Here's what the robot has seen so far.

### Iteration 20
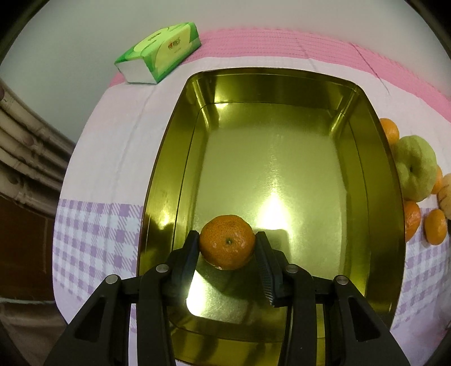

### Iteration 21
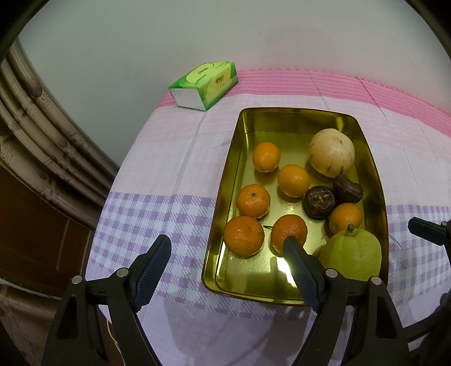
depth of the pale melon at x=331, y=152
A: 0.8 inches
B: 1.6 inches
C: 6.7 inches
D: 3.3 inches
C
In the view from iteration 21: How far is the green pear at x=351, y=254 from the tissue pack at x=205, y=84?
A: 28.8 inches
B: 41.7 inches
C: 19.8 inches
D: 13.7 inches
D
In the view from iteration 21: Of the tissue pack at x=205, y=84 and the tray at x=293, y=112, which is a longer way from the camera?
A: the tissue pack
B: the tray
A
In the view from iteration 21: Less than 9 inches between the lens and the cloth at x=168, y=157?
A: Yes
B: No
B
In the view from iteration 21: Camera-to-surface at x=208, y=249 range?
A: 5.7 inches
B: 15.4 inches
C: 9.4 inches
A
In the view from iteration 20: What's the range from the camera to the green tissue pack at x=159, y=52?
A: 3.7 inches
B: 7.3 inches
B
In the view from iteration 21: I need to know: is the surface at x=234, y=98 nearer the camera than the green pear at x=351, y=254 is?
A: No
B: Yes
A
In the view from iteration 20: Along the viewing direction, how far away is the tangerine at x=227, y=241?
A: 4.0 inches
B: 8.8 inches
A
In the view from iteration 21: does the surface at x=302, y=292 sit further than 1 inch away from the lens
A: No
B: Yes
B
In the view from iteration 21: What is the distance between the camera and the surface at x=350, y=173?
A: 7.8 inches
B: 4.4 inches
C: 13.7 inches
A
